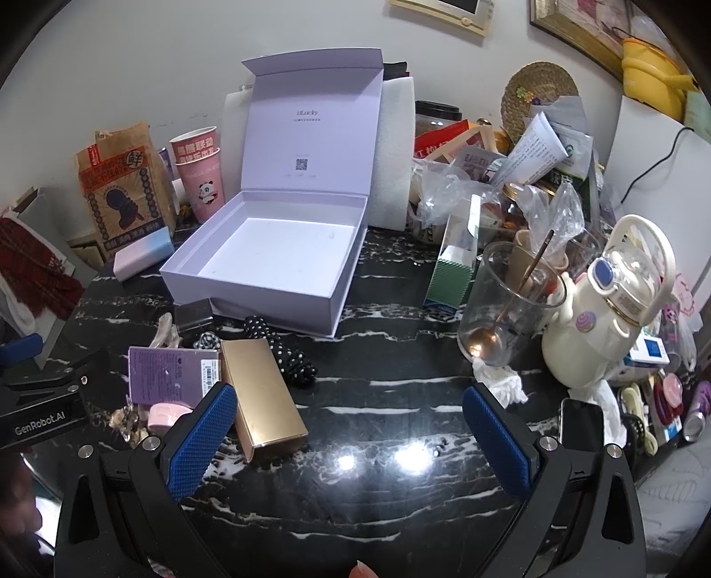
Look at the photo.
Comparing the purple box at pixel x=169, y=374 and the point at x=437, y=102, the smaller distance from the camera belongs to the purple box at pixel x=169, y=374.
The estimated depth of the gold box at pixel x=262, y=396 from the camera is 19.4 cm.
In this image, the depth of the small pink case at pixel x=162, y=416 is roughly 16.6 cm.
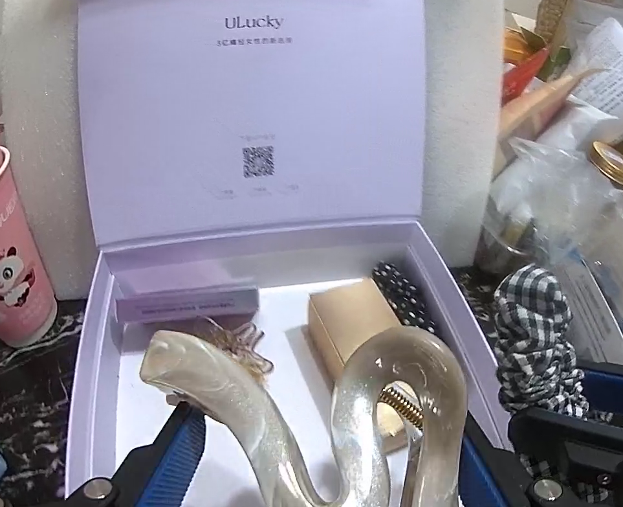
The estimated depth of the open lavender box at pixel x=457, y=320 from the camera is 23.2 cm.
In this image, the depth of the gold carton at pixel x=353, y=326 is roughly 22.5 cm.
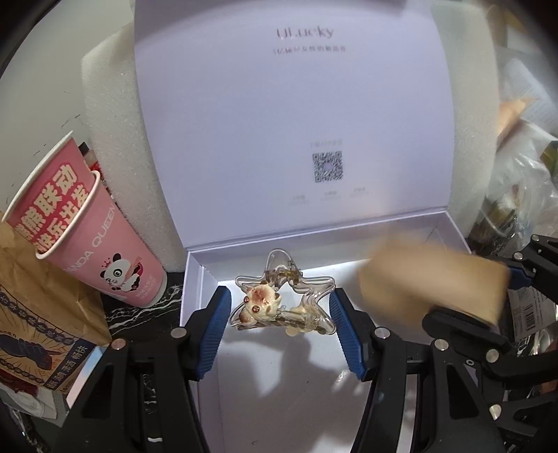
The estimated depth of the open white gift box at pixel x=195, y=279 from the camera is 15.5 cm.
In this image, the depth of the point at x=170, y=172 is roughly 12.5 cm.
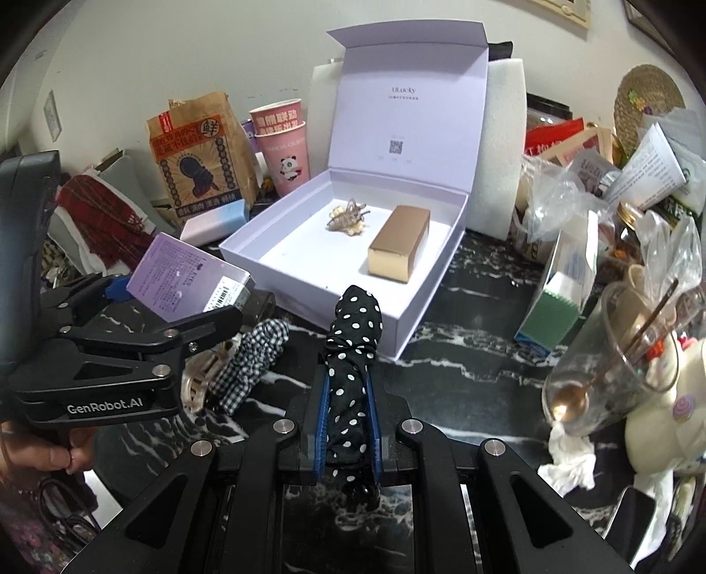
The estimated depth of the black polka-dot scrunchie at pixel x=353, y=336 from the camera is 11.8 cm.
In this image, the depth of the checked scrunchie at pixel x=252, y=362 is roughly 22.5 cm.
